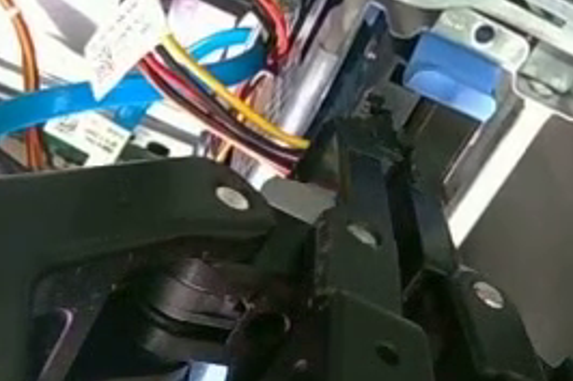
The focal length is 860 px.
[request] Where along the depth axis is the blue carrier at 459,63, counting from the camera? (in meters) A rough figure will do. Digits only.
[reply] 0.15
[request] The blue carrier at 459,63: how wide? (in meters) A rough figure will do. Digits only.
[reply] 0.01
